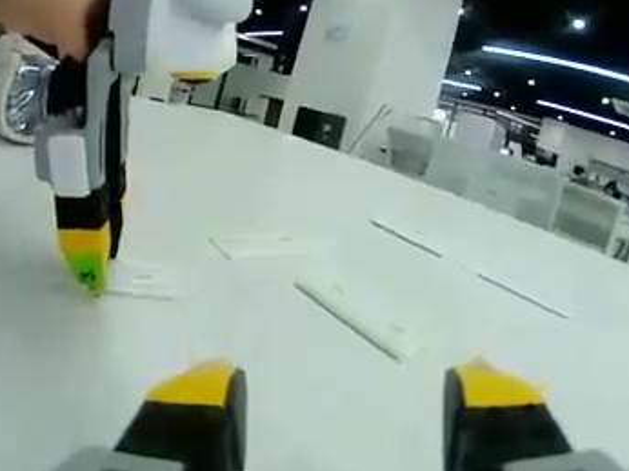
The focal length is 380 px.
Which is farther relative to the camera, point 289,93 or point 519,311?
point 289,93

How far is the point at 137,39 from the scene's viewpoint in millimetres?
139

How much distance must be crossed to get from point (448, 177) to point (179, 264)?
1.152 m

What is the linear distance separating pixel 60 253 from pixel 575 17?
14.253 feet

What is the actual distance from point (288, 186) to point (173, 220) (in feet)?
0.945

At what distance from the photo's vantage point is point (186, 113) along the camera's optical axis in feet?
4.226

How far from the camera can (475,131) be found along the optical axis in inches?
90.55

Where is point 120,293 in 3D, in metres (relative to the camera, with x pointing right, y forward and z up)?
(-0.121, 0.218, -0.039)

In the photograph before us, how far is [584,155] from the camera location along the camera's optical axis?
4700 millimetres

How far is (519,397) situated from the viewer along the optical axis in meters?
0.083

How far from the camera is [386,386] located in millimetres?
205

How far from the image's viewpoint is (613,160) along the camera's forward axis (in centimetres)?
460.3

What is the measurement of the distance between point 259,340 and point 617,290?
596 mm

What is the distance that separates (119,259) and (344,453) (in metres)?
0.202

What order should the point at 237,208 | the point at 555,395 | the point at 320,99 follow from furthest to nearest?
the point at 320,99 → the point at 237,208 → the point at 555,395

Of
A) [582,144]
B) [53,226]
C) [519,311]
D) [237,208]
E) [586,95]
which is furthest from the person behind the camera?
[582,144]

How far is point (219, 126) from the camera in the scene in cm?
114.2

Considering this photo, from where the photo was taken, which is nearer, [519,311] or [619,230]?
[519,311]

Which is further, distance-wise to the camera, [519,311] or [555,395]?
[519,311]

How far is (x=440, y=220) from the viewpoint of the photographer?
2.161 feet

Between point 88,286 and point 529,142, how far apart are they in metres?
5.493

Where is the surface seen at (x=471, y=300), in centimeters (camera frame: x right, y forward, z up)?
(15.2, 35.0, -6.7)

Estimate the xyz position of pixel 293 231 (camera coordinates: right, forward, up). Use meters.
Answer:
(-0.023, 0.418, 0.004)
